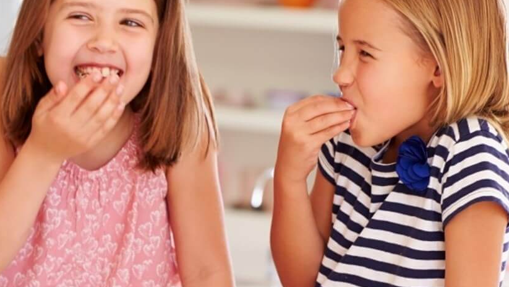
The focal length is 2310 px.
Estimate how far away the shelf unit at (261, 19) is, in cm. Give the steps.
Edge pixels: (186, 13), (336, 21)
True size ≈ 37.5 cm
Size in the image = √((336 − 186)² + (21 − 13)²) = 150 px
Depth = focal length × true size ÷ size in the image = 2310 × 37.5 ÷ 150 = 577.5 cm
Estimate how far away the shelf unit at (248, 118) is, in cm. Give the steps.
Edge pixels: (215, 116), (281, 122)
True size ≈ 16.7 cm
Size in the image = √((281 − 215)² + (122 − 116)²) = 66 px
Depth = focal length × true size ÷ size in the image = 2310 × 16.7 ÷ 66 = 584.5 cm
